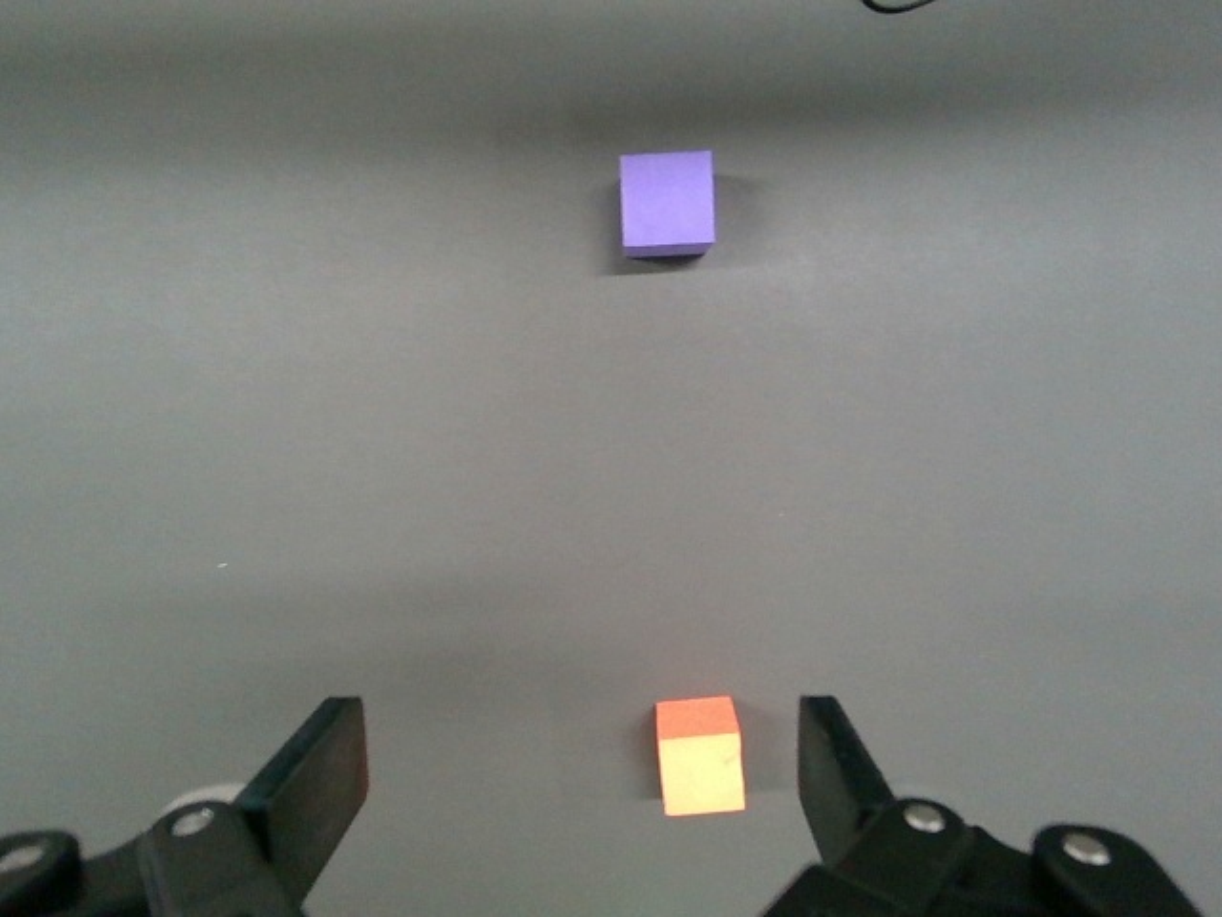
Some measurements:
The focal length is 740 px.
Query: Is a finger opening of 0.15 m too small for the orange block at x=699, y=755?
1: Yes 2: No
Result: 2
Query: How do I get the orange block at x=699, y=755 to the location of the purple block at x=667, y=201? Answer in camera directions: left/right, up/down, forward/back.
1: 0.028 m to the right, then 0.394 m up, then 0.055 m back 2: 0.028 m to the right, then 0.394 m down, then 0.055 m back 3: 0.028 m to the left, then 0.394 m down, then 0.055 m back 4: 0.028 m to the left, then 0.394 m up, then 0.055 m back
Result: 4
